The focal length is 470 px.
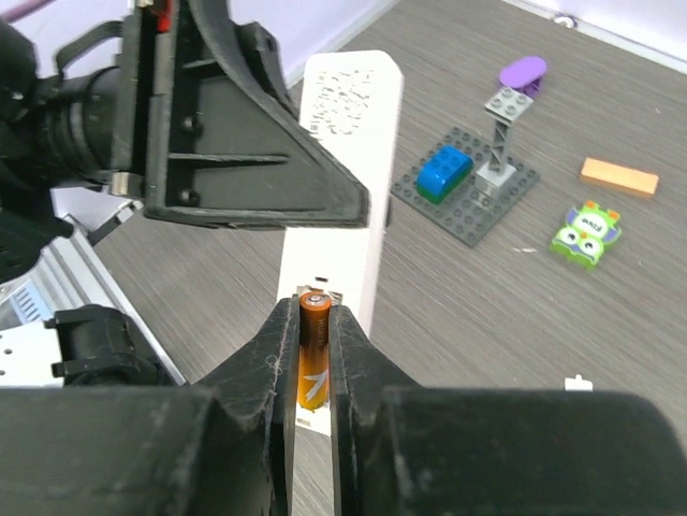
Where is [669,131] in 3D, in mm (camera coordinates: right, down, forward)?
(388, -150, 566)

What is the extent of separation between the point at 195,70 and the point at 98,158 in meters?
0.07

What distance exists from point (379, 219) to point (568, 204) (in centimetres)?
44.4

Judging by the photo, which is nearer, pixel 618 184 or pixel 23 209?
pixel 23 209

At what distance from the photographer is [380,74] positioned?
0.569 ft

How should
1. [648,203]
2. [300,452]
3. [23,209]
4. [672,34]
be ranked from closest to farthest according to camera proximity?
1. [23,209]
2. [300,452]
3. [648,203]
4. [672,34]

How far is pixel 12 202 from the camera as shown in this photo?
9.21 inches

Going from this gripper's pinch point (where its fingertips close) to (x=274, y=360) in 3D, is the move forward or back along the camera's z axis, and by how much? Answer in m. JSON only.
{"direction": "back", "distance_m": 0.056}

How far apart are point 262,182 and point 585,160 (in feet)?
1.62

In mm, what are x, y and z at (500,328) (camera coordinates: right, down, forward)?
(164, 73, 491)

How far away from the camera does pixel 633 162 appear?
0.55 meters

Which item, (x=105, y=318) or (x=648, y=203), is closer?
(x=105, y=318)

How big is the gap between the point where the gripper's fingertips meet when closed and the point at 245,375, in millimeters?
65

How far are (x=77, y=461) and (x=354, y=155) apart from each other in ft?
0.51

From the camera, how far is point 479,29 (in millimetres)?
702

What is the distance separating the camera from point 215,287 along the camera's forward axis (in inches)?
22.51

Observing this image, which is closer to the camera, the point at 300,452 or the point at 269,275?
the point at 300,452

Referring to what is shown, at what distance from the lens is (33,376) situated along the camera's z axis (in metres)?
0.37

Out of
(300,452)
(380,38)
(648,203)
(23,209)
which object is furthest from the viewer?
(380,38)

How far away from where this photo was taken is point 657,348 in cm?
45.7

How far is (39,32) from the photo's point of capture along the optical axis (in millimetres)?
494

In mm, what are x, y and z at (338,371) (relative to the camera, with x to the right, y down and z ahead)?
(-1, 22, 90)

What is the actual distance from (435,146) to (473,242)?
153mm

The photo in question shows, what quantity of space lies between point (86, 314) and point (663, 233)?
0.60 m

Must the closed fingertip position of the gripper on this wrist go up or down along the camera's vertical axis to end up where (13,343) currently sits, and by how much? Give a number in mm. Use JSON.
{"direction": "down", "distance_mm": 55}

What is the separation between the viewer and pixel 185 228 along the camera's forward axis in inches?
24.50

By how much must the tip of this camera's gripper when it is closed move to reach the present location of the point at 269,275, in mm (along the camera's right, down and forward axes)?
(-81, 4, 417)
